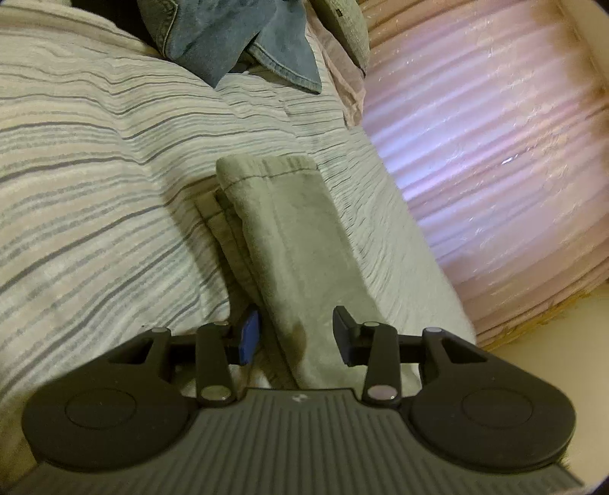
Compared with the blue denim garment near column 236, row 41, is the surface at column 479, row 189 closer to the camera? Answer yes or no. No
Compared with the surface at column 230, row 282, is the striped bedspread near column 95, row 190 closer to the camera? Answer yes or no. Yes
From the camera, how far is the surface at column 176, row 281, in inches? 5.6in
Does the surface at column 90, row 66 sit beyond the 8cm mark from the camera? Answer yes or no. Yes
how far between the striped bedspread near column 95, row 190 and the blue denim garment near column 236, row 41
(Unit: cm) 23.6cm
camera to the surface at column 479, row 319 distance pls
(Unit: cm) 147.0cm
